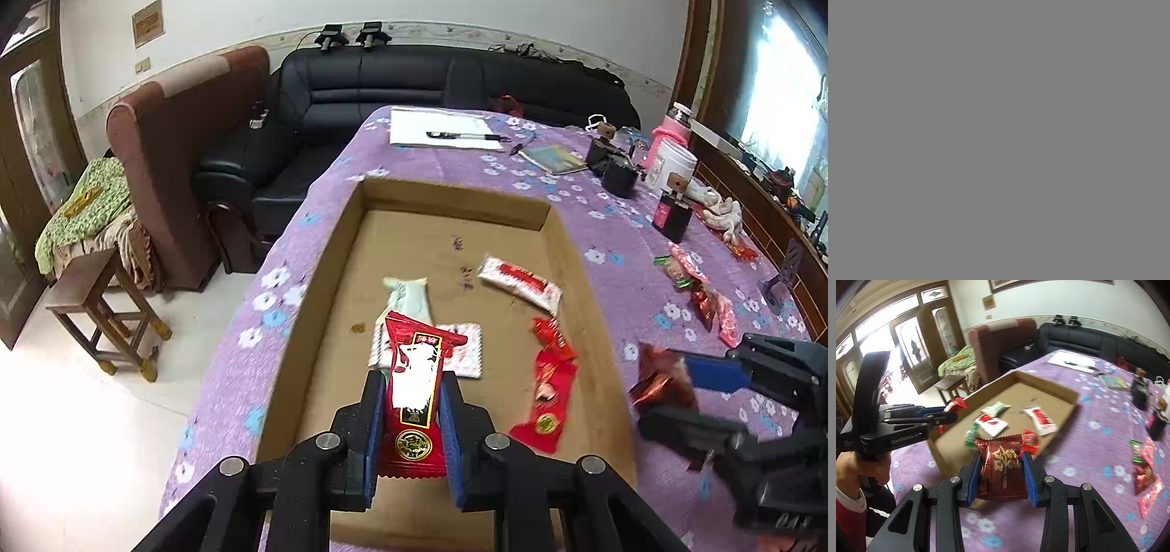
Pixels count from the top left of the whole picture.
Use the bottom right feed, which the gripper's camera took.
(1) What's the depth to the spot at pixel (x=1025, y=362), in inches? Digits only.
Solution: 48
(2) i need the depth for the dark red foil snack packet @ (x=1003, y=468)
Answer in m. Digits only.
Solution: 0.10
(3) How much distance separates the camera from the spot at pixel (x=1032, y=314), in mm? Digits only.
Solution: 1352
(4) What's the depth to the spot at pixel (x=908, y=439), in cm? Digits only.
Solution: 11
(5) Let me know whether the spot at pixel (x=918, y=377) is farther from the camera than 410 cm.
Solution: no
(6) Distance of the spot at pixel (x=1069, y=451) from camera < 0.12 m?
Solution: no
